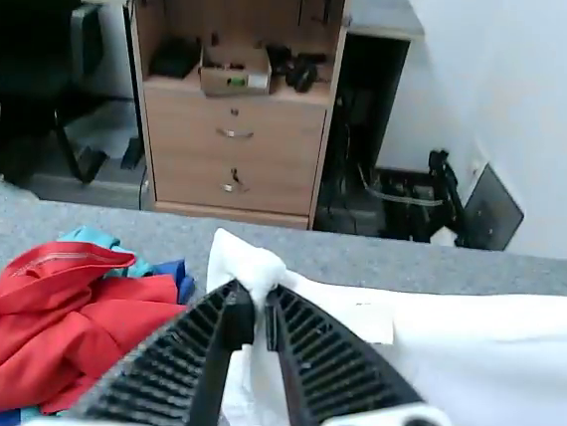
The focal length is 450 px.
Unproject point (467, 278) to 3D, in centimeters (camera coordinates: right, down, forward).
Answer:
(23.6, 8.4, 59.2)

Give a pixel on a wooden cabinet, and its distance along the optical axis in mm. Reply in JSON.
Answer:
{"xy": [236, 147], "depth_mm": 1380}

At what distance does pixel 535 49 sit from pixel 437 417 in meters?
1.320

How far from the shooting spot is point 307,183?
1.442 meters

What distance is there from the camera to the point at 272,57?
1414 mm

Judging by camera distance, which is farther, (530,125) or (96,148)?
(96,148)

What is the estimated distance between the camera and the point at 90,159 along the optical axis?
1882 mm

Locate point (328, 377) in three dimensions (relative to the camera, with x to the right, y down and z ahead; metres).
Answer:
(0.009, 0.032, 0.089)

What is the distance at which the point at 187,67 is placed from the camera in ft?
4.448

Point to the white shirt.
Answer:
[465,346]

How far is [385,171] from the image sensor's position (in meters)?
1.825

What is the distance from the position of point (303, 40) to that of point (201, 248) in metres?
1.020

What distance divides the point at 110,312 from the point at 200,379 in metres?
0.402

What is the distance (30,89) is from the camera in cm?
160.3

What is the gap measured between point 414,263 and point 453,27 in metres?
1.175

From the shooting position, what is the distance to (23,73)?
5.444ft

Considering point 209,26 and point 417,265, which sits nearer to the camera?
point 417,265

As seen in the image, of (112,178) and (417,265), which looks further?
(112,178)

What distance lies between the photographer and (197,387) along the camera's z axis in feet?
0.285
